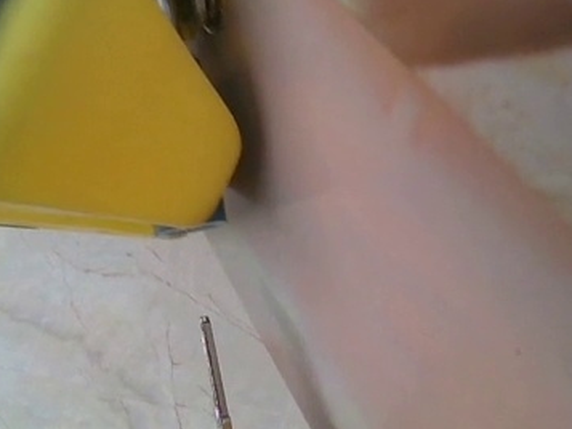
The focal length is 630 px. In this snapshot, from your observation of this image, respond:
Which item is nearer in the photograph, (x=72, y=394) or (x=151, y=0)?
(x=151, y=0)

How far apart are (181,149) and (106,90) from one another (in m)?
0.014

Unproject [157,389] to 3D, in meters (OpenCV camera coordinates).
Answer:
(-0.044, 0.060, 0.210)

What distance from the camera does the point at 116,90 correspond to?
0.071m

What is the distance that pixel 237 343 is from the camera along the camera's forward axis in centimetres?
21.1

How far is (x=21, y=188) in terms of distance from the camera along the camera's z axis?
0.213 feet

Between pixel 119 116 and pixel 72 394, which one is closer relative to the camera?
pixel 119 116

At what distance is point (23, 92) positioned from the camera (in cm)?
6.3

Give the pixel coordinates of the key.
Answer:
(218, 394)

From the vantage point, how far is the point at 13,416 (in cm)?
21.7

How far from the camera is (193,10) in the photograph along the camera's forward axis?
9.7cm

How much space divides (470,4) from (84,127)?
4.4 centimetres

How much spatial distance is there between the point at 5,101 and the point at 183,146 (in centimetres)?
2.5

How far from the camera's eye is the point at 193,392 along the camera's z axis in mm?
206

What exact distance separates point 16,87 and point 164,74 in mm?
19

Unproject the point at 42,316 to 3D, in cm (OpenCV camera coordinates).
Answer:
(-9.5, 3.9, 23.5)

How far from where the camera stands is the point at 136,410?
0.681 feet
